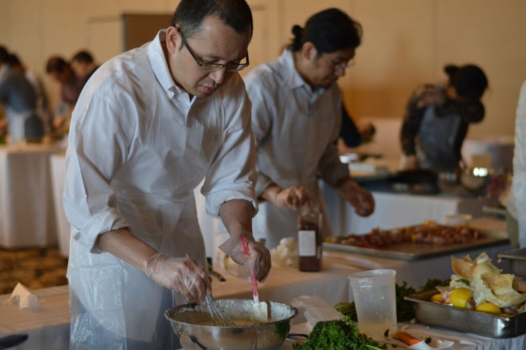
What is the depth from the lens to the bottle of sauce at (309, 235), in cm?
351.5
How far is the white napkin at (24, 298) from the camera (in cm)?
315.6
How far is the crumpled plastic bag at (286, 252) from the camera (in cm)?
363.6
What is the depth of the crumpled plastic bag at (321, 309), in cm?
284.8
